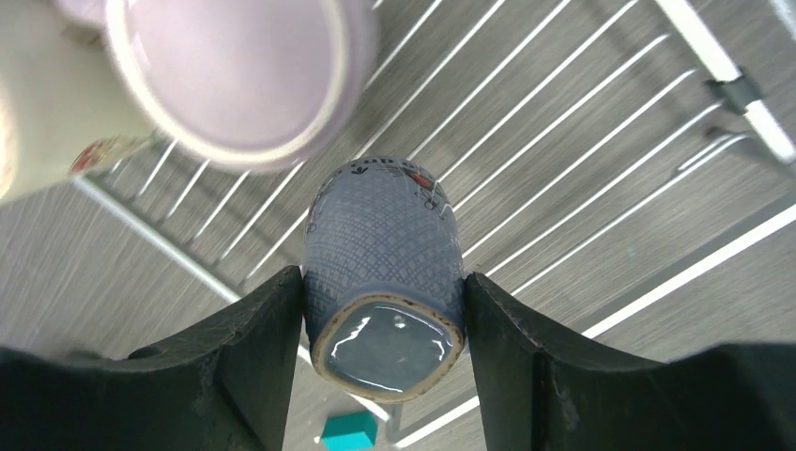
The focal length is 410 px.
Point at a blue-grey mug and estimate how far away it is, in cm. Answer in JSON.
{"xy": [380, 235], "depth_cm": 13.6}
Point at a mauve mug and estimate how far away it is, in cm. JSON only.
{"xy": [225, 66], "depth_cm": 15.5}
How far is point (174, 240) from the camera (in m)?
0.275
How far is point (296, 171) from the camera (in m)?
0.309
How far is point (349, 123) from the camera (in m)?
0.287
